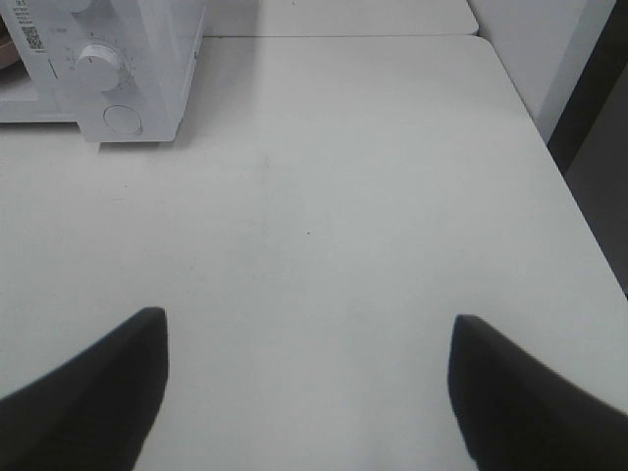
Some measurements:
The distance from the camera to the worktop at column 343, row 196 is 46.6 centimetres.
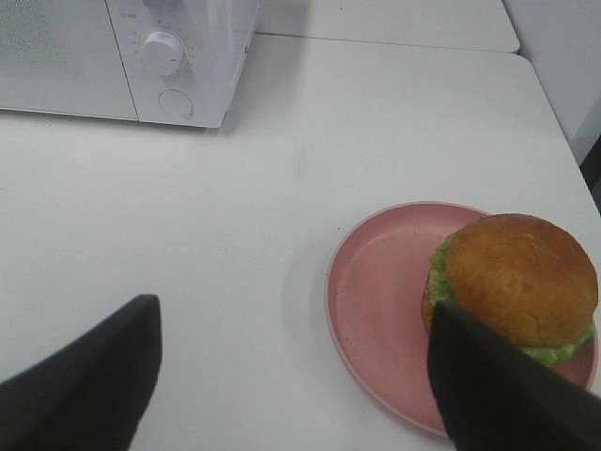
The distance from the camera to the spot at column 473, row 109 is 56.7 centimetres.
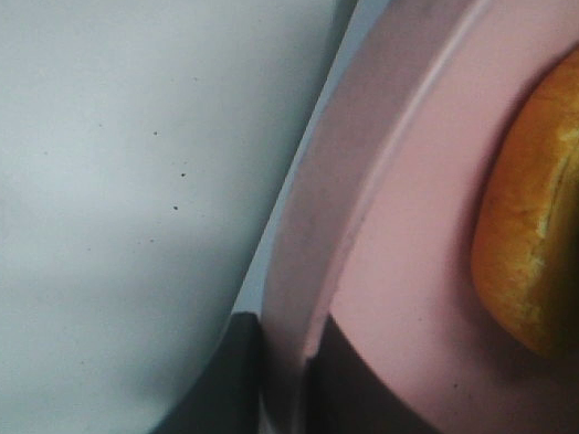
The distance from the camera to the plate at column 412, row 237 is 14.6 centimetres.
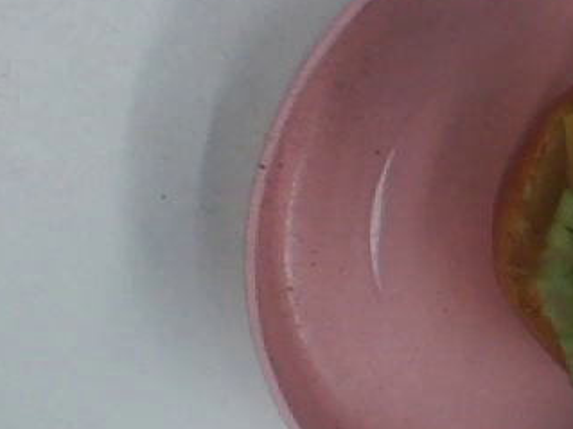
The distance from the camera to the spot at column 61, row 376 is 25.3 centimetres.
